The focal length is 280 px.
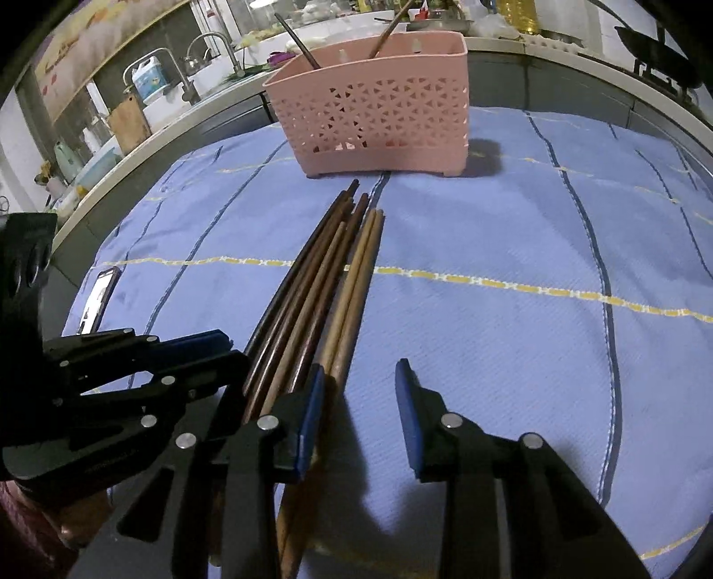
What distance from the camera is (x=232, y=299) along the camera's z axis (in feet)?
0.584

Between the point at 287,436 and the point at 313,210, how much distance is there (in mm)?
178

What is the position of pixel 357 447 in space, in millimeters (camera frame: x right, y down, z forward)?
(-1, 65, 113)

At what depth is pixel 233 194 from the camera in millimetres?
266

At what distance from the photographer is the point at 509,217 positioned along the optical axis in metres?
0.159

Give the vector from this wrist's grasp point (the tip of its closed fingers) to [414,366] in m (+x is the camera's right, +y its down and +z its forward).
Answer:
(0.026, -0.007, -0.002)

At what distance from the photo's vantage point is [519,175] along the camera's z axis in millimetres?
182

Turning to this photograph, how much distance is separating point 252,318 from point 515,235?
177 mm

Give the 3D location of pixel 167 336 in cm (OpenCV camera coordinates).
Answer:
(-14.9, 2.5, 17.5)

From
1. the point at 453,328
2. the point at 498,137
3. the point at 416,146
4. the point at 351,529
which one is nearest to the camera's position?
the point at 351,529

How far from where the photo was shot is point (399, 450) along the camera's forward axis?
0.353 ft

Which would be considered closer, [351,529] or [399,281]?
[351,529]

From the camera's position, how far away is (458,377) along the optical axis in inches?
4.65

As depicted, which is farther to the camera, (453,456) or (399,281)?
(399,281)

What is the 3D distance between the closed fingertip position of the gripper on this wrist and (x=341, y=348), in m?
0.019

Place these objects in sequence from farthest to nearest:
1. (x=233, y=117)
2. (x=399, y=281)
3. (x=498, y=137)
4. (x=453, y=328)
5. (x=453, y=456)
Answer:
(x=233, y=117)
(x=498, y=137)
(x=399, y=281)
(x=453, y=328)
(x=453, y=456)

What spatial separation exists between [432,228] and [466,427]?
132mm

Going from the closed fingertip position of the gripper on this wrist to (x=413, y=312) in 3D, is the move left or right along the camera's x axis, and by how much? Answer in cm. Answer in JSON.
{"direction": "right", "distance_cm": 2.8}

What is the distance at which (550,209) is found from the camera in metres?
0.154

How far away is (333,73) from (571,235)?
0.656 feet

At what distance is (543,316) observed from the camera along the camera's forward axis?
0.120 meters

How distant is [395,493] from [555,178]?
0.255 meters

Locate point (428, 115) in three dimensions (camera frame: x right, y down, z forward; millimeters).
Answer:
(51, -136, 158)

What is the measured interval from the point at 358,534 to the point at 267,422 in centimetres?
7.2

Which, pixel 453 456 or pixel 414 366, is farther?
pixel 414 366

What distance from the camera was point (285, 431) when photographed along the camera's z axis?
0.077 meters

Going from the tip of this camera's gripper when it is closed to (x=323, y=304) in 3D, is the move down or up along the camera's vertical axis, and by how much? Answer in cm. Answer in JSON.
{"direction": "up", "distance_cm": 3.7}
